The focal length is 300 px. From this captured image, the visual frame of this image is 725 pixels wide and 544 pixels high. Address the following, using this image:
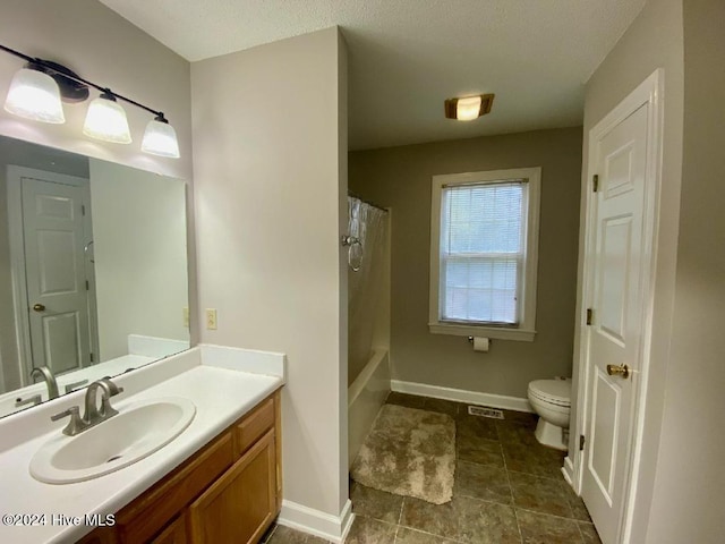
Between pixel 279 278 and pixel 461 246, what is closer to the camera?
pixel 279 278

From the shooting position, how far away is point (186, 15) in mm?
1296

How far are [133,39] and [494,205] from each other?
8.52ft

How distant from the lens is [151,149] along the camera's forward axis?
4.45 feet

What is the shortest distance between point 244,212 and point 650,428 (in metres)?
1.96

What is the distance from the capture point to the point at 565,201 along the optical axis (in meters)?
2.47

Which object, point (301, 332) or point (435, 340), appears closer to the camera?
point (301, 332)

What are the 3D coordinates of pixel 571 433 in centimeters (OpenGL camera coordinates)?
(132, -102, -190)

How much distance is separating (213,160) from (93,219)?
603mm

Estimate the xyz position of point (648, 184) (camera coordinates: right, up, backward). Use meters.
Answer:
(1.11, 0.34, -1.17)

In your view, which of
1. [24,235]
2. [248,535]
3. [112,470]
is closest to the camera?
[112,470]

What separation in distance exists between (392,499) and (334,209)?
166 centimetres

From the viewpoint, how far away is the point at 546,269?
2555mm

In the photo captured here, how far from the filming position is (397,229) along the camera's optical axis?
2945mm

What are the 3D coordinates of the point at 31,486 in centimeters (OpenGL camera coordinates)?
(-91, -59, -83)

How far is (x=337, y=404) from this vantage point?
1477mm

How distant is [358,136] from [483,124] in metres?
1.04

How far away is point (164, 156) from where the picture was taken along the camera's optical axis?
1480 mm

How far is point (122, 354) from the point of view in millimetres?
1384

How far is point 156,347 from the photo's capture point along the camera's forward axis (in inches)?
60.0

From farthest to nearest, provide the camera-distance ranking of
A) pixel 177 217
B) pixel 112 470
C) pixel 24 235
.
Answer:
pixel 177 217, pixel 24 235, pixel 112 470

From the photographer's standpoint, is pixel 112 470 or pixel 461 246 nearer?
pixel 112 470

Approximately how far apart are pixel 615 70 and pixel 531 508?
230 centimetres
